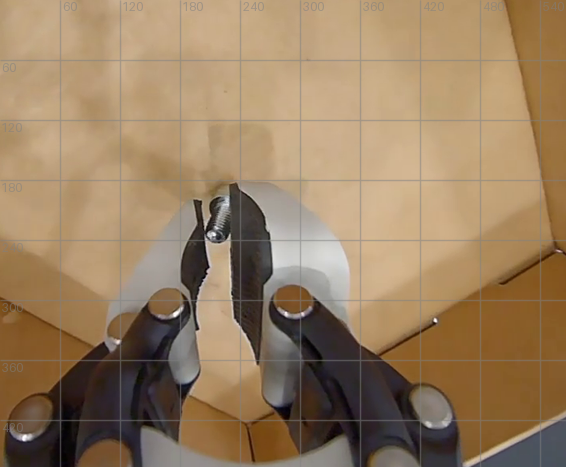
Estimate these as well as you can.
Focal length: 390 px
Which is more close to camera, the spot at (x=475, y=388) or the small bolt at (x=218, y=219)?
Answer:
small bolt at (x=218, y=219)
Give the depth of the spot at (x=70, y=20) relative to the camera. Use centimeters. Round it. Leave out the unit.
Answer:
9
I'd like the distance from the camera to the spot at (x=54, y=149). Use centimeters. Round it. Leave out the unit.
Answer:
11
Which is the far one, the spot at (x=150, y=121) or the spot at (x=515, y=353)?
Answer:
spot at (x=515, y=353)
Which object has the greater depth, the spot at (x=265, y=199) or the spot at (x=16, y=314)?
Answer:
spot at (x=16, y=314)
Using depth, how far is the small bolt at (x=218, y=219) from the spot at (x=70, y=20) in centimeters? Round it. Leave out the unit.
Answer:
7
